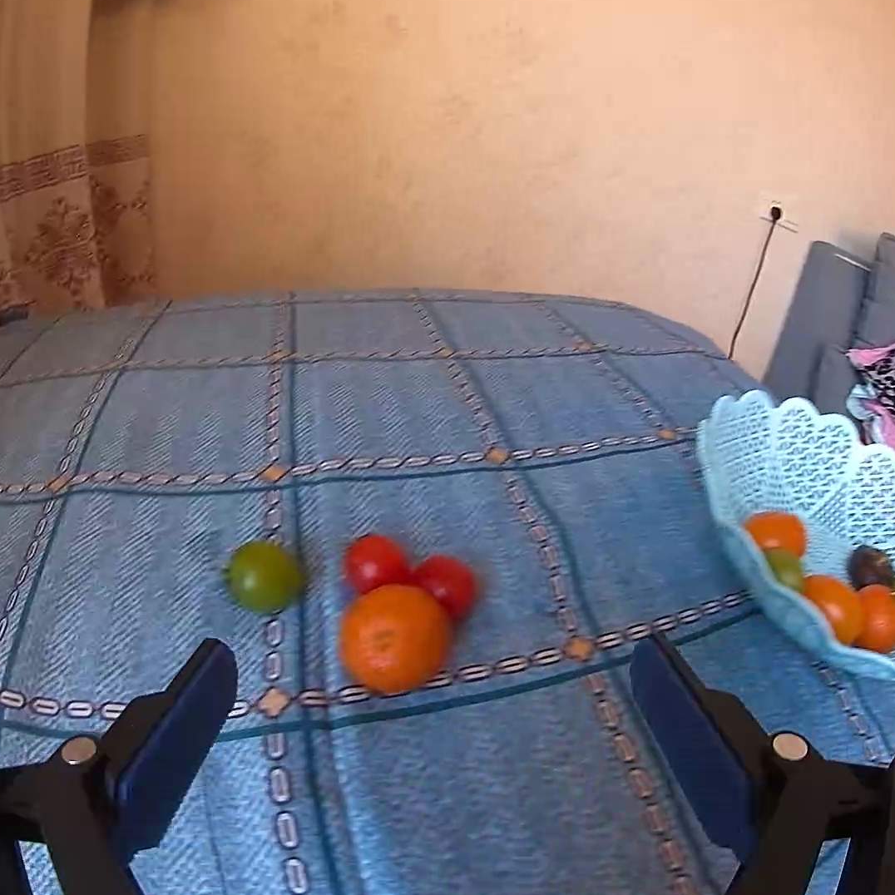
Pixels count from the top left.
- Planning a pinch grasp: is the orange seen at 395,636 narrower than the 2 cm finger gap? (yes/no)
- No
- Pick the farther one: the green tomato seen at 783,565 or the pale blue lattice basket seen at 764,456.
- The pale blue lattice basket.
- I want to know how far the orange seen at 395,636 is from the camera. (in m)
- About 0.166 m.
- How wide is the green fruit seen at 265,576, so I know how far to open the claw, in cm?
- Close to 3.0 cm.
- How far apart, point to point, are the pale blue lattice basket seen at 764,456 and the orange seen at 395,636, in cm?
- Roughly 26.9 cm in a straight line.
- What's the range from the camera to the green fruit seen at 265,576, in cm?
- About 18.8 cm.
